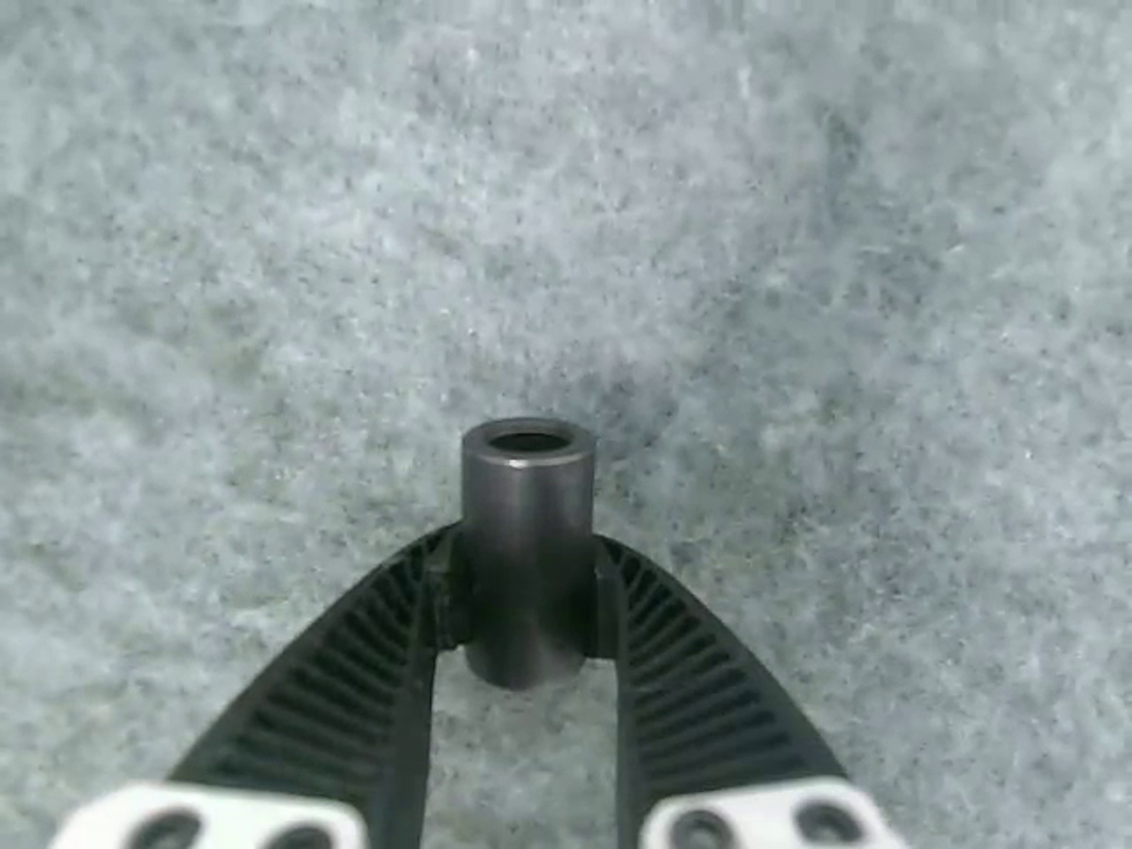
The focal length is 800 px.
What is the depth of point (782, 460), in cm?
14.4
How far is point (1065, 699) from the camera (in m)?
0.151
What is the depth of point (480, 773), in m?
0.133
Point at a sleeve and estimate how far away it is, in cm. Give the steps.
Position in the image: (526, 522)
Opposite edges: (527, 418), (527, 688)
Size in the image = 688 − 418 = 270 px
True size ≈ 4.0 cm
Depth = focal length × true size / size in the image = 800 × 4.0 / 270 = 11.9 cm
